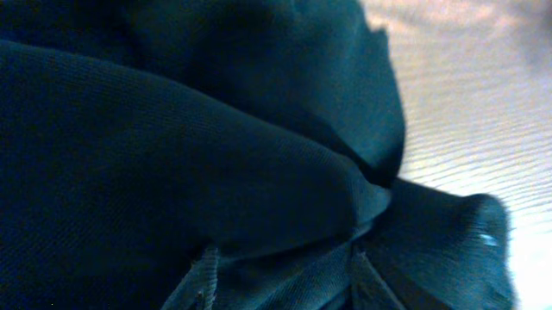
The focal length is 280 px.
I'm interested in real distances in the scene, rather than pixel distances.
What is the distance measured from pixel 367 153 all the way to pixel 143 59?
121mm

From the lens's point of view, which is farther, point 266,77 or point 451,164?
point 451,164

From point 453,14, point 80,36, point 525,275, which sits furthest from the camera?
point 525,275

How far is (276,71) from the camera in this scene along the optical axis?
0.135 metres

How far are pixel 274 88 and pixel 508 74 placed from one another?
17.4cm

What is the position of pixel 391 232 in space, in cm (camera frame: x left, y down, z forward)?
(-6.1, 4.2, 15.1)

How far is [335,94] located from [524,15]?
0.157 m

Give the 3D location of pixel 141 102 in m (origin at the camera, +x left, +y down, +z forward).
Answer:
(0.050, -0.020, 0.102)

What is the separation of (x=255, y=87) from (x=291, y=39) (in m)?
0.030

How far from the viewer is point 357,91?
15.4cm

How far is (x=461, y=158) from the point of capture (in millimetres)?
192

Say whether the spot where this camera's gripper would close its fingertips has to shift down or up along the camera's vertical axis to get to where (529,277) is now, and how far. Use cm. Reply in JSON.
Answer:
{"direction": "down", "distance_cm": 7.2}

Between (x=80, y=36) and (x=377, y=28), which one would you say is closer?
(x=80, y=36)

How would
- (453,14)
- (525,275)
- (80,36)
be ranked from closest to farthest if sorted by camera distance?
1. (80,36)
2. (453,14)
3. (525,275)

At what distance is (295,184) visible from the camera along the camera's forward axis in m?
0.121

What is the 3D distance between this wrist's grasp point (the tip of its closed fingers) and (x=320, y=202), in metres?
0.037

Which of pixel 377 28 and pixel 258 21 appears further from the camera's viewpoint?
pixel 377 28

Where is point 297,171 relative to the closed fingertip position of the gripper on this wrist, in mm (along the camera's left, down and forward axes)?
(-9, -27, 25)

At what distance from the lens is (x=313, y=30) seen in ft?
0.456

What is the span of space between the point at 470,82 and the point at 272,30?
140 millimetres

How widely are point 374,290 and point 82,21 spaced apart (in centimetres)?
14.0

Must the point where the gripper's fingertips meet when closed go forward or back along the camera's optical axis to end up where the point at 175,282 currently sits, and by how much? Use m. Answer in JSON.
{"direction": "back", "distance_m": 0.029}

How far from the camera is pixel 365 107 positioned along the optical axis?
15.7 cm

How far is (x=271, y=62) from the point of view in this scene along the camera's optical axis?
134mm

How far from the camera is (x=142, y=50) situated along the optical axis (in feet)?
0.386

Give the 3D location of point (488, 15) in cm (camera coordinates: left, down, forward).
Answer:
(-13.6, -9.1, 17.9)

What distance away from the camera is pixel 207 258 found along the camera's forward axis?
0.084 m
